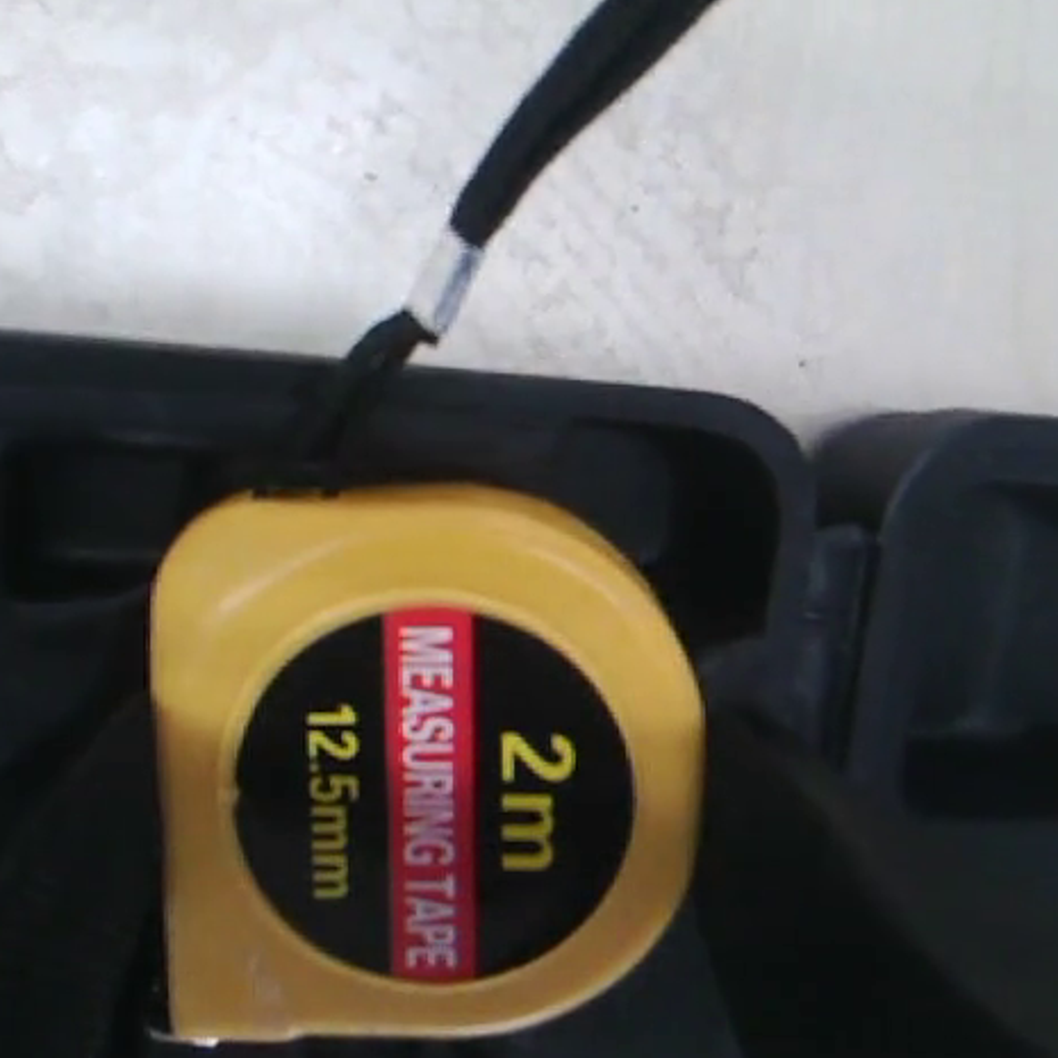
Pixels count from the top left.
(1) teleop here, will the yellow tape measure fit between the pads at 3 cm open?
1: Yes
2: No
Solution: 2: No
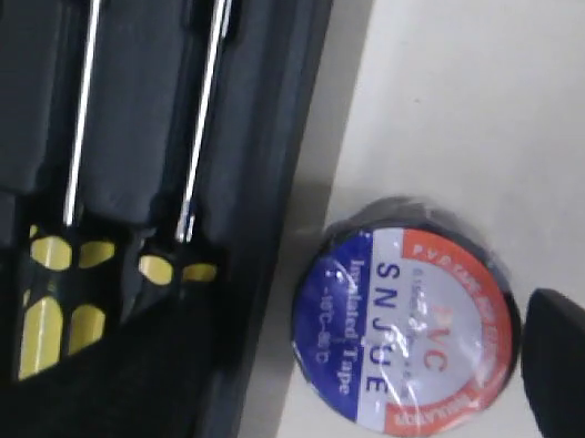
(2) teleop here, will the small tape roll fit between the pads at 3.7 cm open?
1: Yes
2: No
Solution: 2: No
